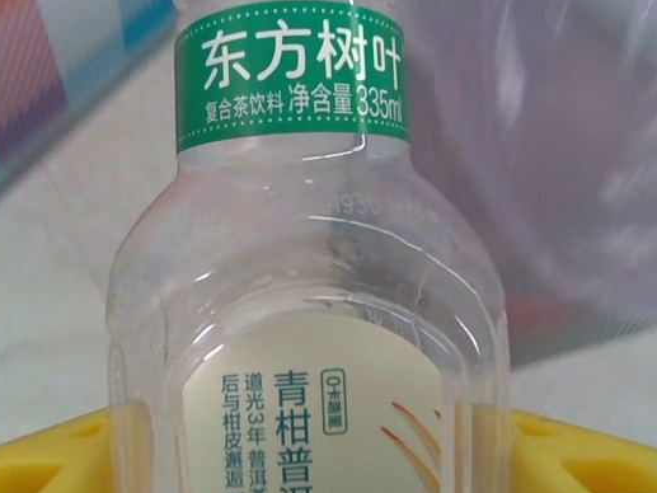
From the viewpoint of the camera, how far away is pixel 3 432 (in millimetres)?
290

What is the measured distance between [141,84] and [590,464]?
44.9 centimetres

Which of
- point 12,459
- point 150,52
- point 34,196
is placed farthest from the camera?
point 150,52

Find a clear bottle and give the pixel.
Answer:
[306, 319]

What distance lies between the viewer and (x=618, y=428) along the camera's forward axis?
1.248 ft

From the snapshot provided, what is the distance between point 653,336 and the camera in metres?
0.427

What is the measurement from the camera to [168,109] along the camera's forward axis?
16.81 inches

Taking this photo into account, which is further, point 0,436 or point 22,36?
point 22,36

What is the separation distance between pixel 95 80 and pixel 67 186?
0.128 m

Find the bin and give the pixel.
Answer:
(567, 127)

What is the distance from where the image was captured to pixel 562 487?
2.54 inches

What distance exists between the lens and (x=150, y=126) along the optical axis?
0.414 meters

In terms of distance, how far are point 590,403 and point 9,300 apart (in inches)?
16.78

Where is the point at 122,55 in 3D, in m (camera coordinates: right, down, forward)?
(-0.197, -0.183, 0.466)

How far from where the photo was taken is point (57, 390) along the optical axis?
1.007 ft

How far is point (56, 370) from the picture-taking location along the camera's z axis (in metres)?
0.312

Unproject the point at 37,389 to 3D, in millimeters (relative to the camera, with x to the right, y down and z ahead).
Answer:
(-184, 90, 305)

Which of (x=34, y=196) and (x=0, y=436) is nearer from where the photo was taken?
(x=0, y=436)

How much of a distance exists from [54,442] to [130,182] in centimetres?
34.3
